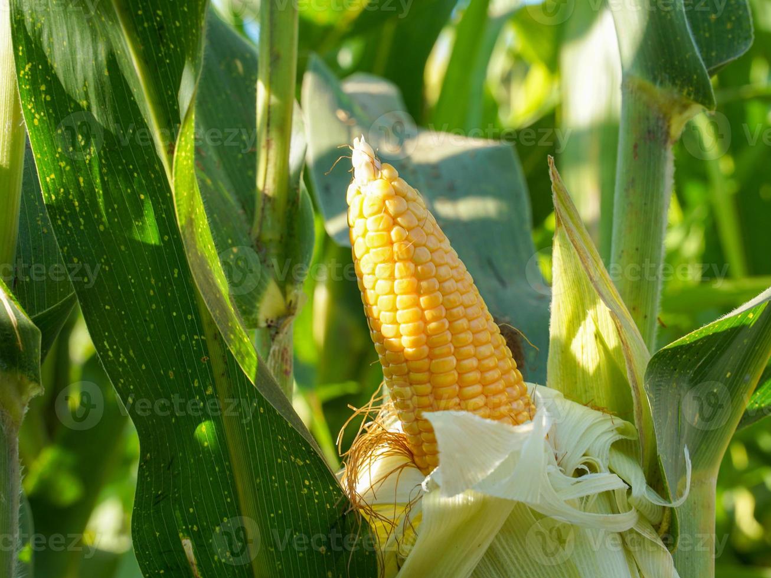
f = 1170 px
- Euclidean the corn cob at [424, 312]–the green corn leaf at [448, 189]: 23.9 centimetres
- lens-to-corn cob distance: 47.8 centimetres
- viewer distance to point [440, 381]: 48.4 centimetres
- more distant of point [588, 330] / the green corn leaf at [448, 189]: The green corn leaf at [448, 189]
- point [642, 145] compared to point [492, 163], nearer: Point [642, 145]
- spatial distance point [642, 145] to point [440, 381]: 15.6 centimetres
- point [588, 330] → point [492, 163] length: 22.6 centimetres
